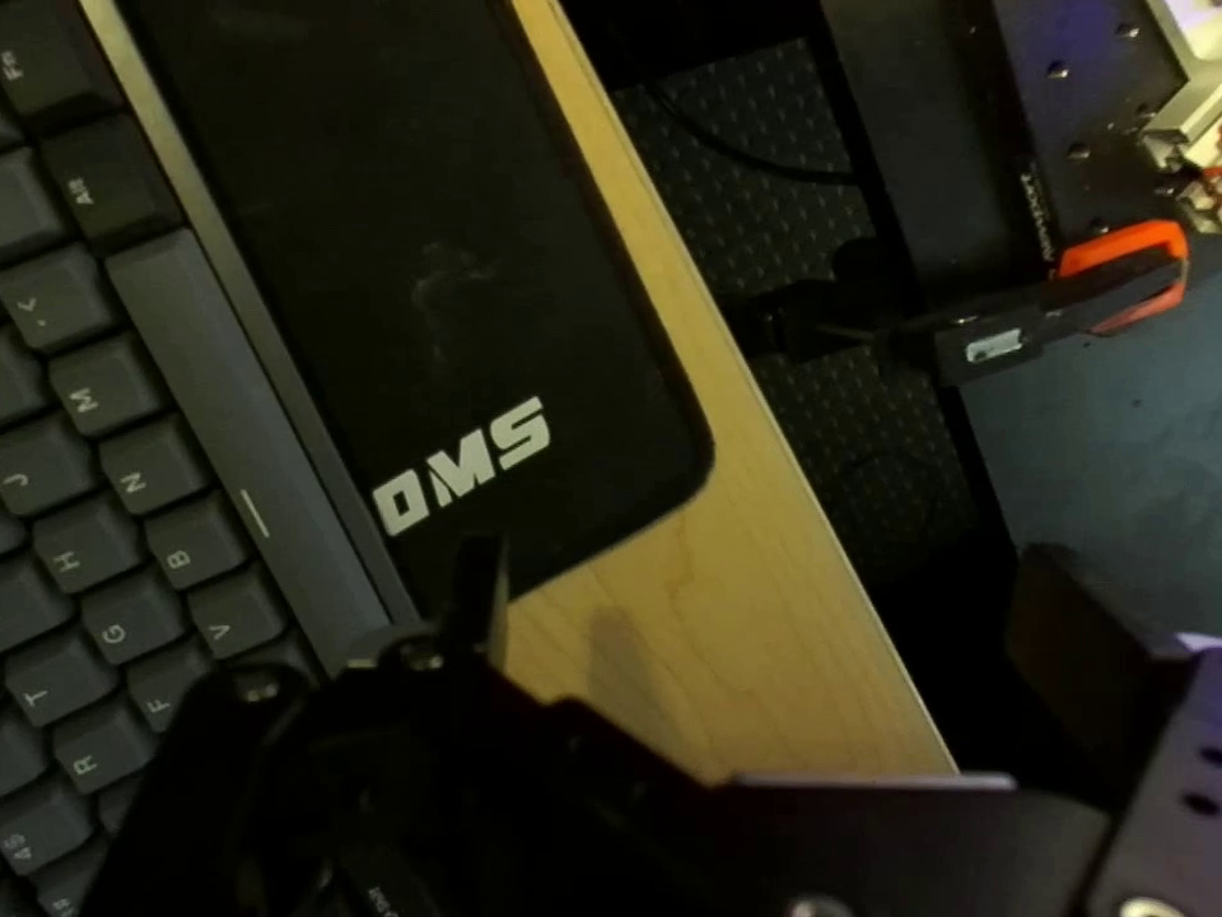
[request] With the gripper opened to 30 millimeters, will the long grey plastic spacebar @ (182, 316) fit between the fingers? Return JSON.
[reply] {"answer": true}
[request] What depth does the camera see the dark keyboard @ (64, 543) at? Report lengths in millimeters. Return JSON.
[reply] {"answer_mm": 190}
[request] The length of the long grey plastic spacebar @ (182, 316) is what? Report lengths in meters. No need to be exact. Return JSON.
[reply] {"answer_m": 0.10}
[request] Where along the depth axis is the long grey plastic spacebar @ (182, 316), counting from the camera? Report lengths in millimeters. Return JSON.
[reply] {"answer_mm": 189}
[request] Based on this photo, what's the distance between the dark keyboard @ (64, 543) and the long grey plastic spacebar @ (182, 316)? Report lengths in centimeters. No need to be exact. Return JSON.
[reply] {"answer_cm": 5}
